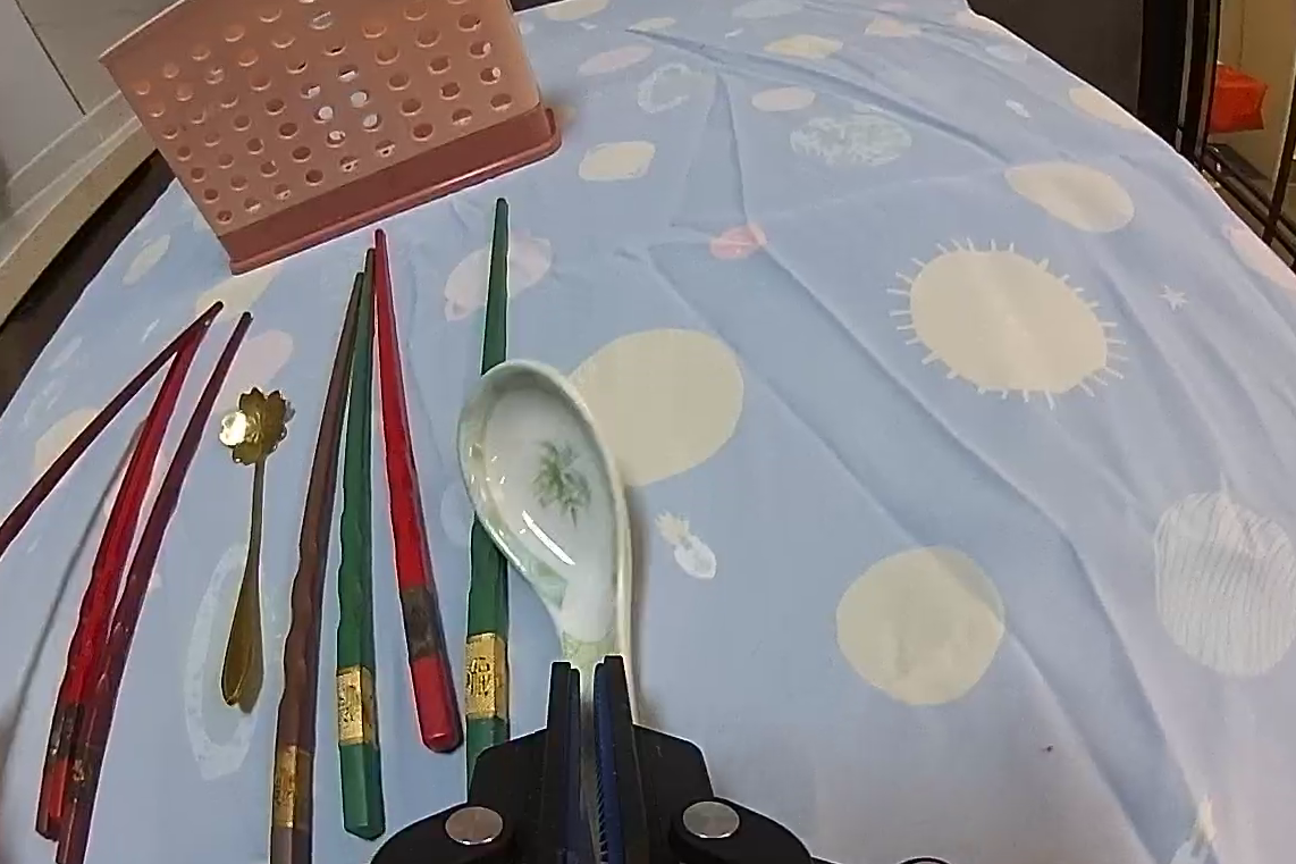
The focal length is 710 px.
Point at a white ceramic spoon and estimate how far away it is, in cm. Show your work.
Location: (541, 478)
Endpoints: (504, 554), (624, 496)
Span in the image = √((624 − 504)² + (554 − 496)²) = 133 px
True span ≈ 3.0 cm
Depth = focal length × true span / span in the image = 710 × 3.0 / 133 = 16.0 cm
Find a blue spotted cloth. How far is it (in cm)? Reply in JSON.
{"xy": [1045, 554], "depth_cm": 12.6}
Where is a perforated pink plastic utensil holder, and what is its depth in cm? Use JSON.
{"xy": [327, 89], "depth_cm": 25.6}
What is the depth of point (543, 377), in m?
0.156
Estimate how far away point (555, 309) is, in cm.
22.0
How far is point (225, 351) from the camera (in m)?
0.272
